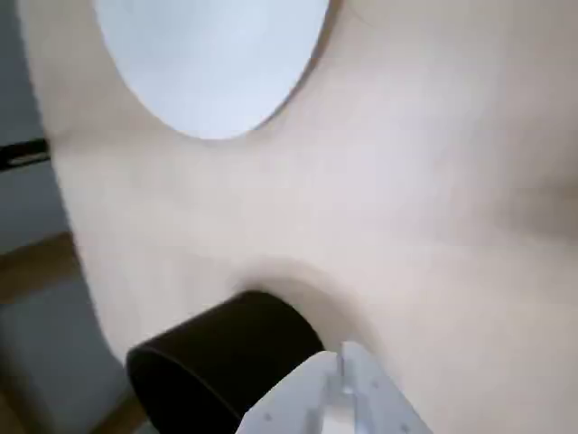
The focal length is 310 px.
Prompt: If I'm looking through this camera, how far away is the spot at pixel x=85, y=56, in mm?
Response: The spot at pixel x=85, y=56 sits about 254 mm away.

Prompt: What's the depth to the spot at pixel x=525, y=277, in mm?
Response: I'd say 145 mm.

Prompt: does the spot at pixel x=473, y=266 exceed 60 mm in distance from the camera
Response: Yes.

